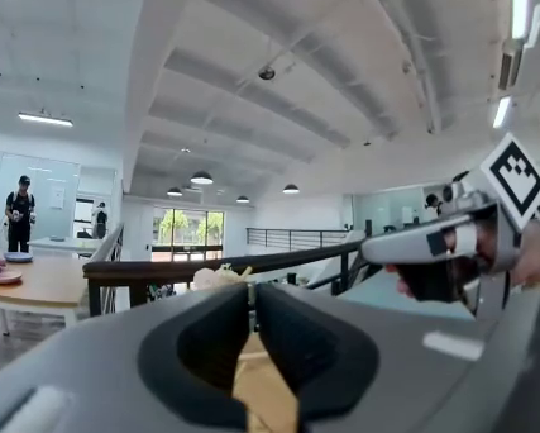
Query: Say the depth of the surface at <214, 247>. I need it in meters. Leave out the unit.
Result: 6.73
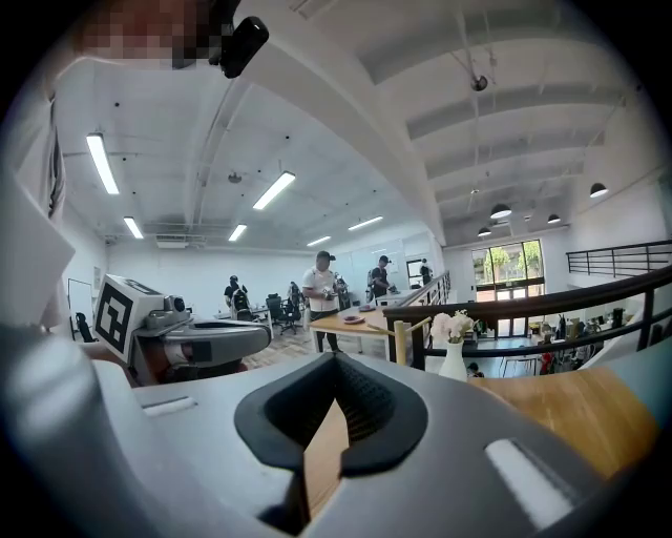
Query: Say the depth of the surface at <386, 212>. I need it in meters. Leave out the unit.
Result: 5.37
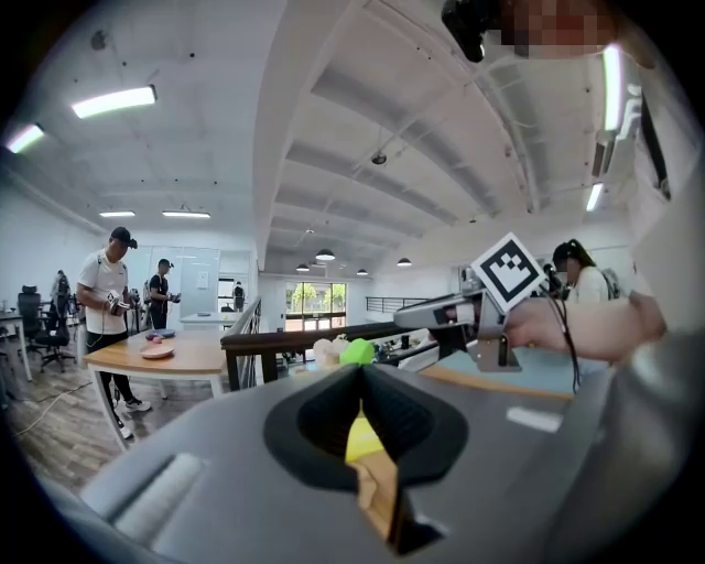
Query: Say the depth of the surface at <457, 358>. I need it in meters. Leave out the unit.
Result: 0.96
